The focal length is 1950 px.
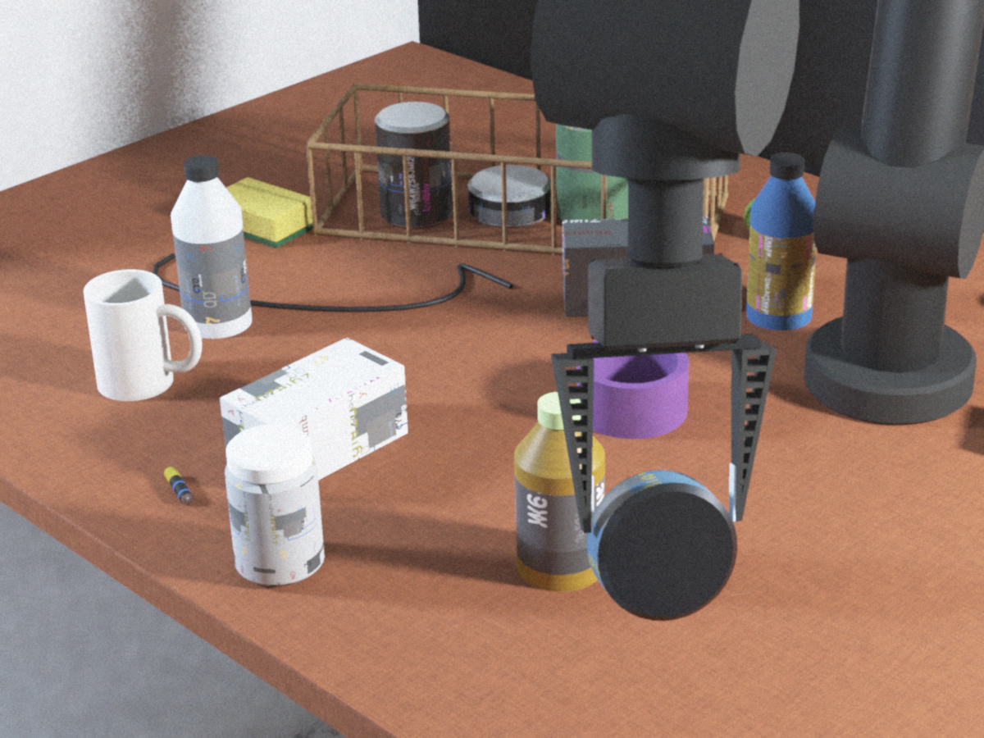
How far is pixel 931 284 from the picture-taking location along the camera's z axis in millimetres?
1583

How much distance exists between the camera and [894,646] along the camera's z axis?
1.36 m

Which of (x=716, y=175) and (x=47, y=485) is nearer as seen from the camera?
(x=716, y=175)

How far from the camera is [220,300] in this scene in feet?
5.76

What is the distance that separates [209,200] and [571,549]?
51.8 cm

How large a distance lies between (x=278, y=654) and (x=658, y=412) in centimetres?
40.1

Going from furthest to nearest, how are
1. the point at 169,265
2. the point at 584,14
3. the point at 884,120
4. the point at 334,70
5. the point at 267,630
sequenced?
the point at 334,70 > the point at 169,265 > the point at 884,120 > the point at 267,630 > the point at 584,14

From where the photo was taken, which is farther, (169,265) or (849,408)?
(169,265)

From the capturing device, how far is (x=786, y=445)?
159.0cm

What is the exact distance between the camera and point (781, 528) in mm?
1487

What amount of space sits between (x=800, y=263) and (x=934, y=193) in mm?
221

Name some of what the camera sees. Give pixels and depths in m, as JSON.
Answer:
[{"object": "can", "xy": [520, 196], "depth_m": 1.940}]

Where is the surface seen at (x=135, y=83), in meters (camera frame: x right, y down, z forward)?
(-0.392, -0.314, 2.147)

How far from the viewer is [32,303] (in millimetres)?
1841

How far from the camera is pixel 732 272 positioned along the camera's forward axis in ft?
3.62

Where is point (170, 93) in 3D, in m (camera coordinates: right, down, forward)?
(-0.360, -0.309, 2.186)

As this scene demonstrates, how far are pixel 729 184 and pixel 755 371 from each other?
0.93 m

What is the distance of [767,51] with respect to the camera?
1.06m
